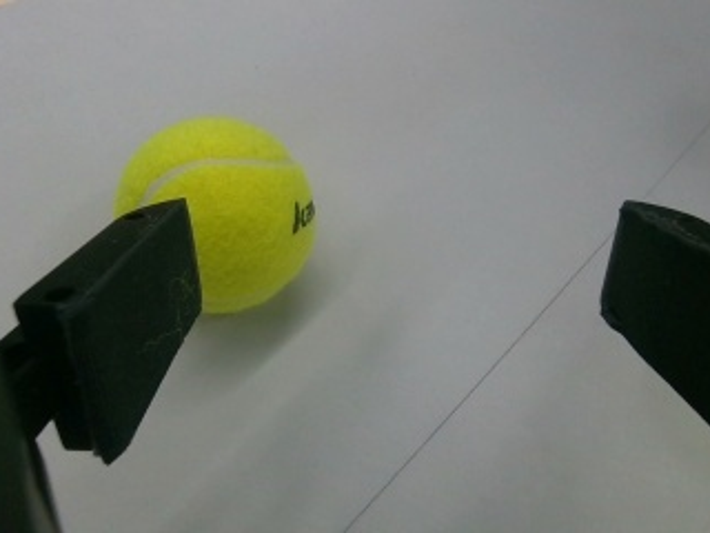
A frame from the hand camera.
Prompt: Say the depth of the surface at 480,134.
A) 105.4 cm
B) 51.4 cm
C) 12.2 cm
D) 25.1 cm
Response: D

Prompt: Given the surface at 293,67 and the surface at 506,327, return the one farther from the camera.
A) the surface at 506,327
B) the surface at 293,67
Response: B

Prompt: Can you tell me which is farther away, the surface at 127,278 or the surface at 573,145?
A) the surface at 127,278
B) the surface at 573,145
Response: B

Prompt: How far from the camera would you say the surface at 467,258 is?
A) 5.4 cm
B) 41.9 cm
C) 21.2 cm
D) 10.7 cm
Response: C

